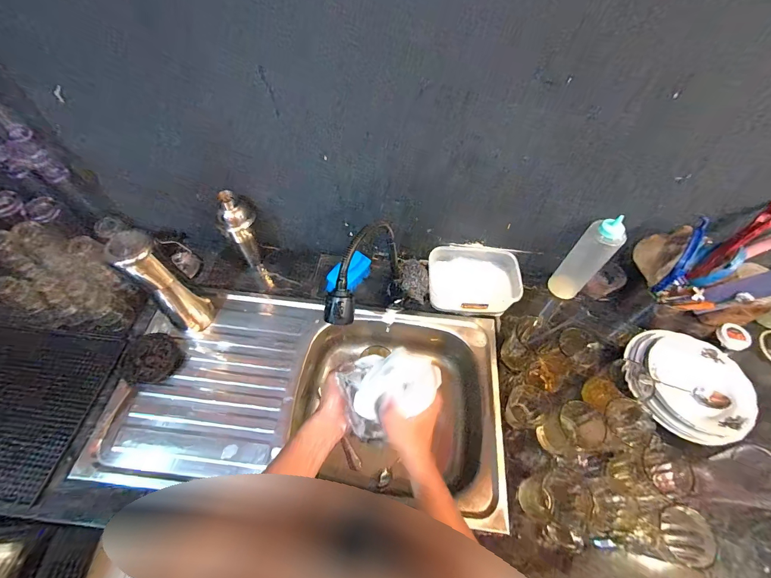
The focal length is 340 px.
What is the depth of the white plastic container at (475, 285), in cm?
79.1
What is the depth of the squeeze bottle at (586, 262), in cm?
73.9
